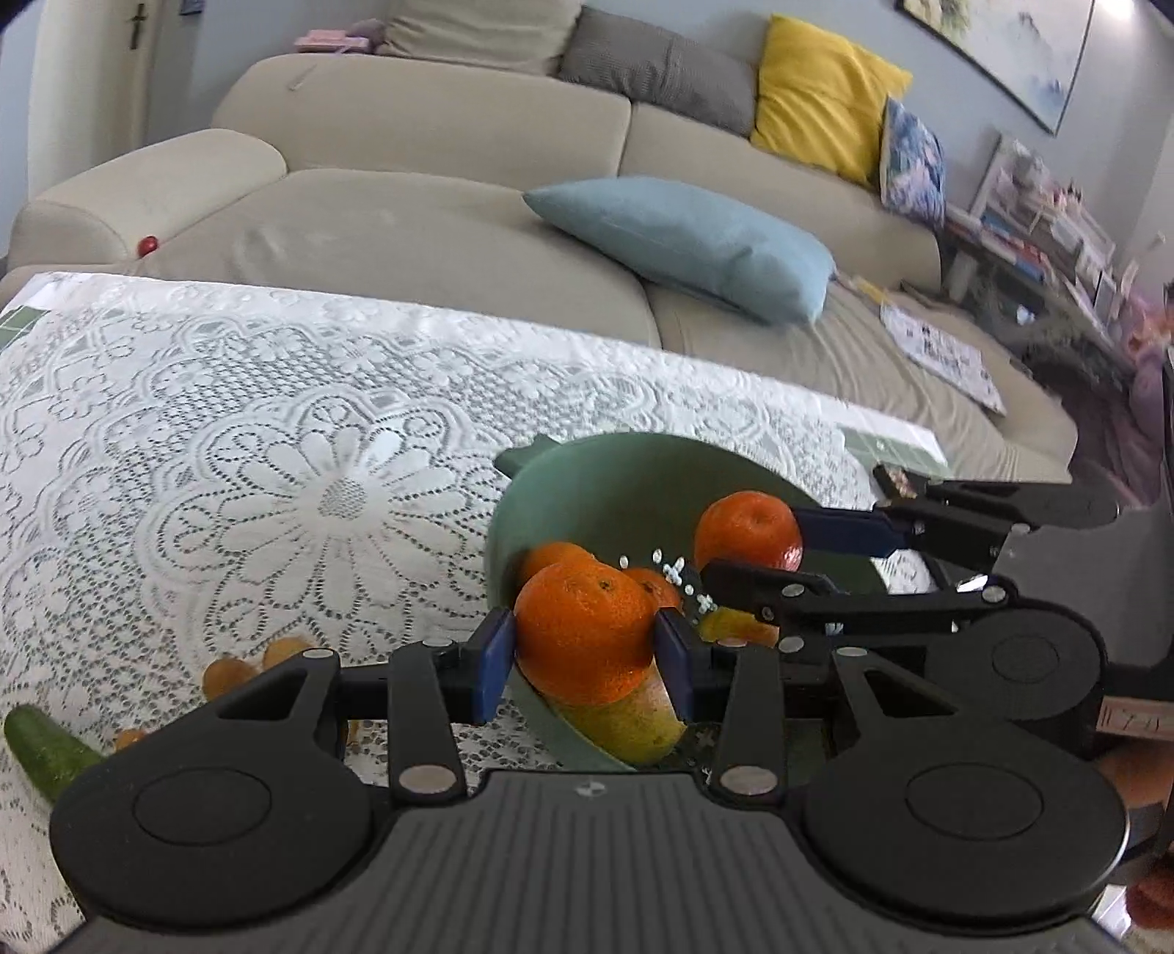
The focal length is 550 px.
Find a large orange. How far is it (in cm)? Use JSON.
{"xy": [585, 621], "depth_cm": 13.9}
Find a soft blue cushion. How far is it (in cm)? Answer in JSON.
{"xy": [682, 236], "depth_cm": 68.2}
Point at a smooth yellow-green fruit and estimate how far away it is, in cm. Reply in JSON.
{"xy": [637, 730], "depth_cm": 17.0}
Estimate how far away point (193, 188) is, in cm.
63.2
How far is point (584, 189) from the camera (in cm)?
71.2
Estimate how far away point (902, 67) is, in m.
1.008
